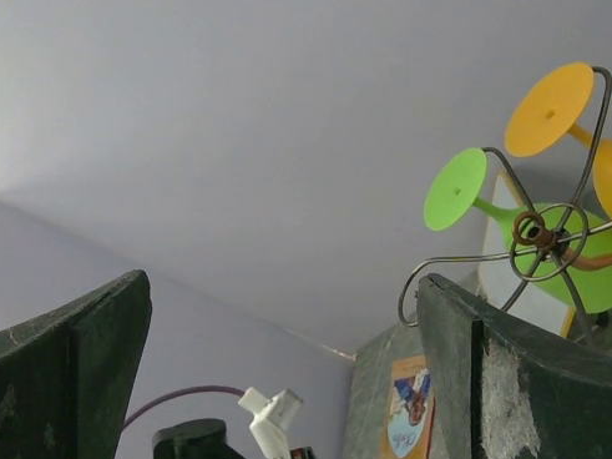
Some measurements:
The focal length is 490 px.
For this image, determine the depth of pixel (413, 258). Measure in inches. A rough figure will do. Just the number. 36
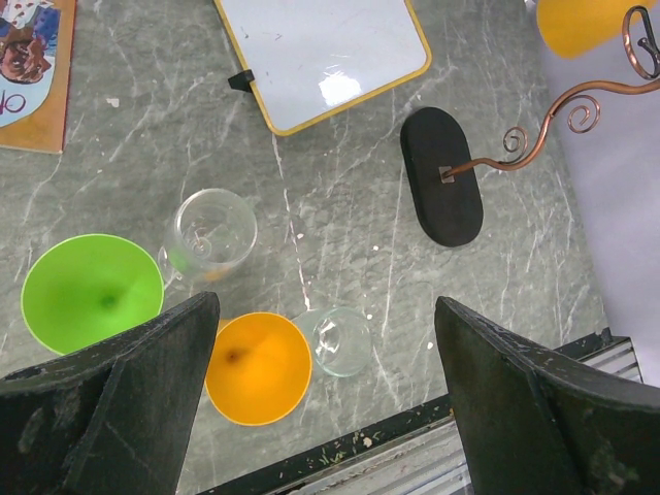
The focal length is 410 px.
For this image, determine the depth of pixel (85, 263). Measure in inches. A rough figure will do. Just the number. 12
